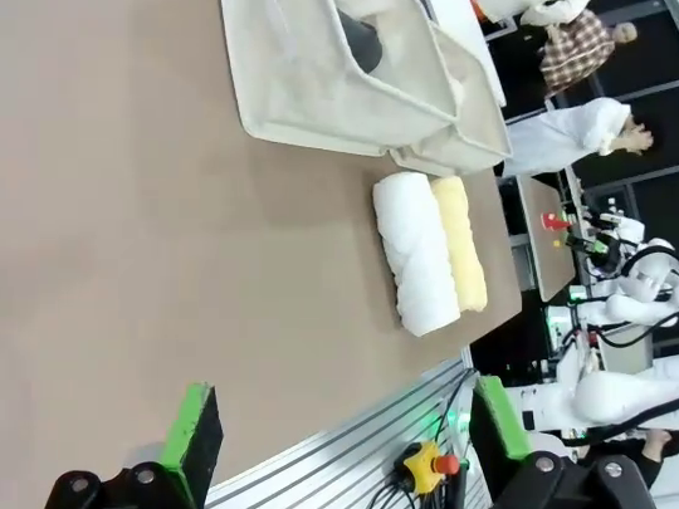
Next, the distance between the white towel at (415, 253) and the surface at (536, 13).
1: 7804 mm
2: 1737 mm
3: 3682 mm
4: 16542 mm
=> 2
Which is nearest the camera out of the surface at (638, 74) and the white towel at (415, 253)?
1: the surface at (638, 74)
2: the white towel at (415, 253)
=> 2
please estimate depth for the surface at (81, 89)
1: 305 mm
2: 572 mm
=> 1
